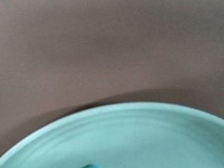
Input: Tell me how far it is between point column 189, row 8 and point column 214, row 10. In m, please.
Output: ~0.014 metres
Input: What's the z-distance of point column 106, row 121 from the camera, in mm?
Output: ~166 millimetres
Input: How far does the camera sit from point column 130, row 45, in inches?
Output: ~6.5 inches
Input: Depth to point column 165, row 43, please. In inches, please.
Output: ~6.6 inches
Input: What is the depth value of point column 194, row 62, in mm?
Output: ~174 millimetres
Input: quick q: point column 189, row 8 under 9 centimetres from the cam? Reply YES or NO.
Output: NO
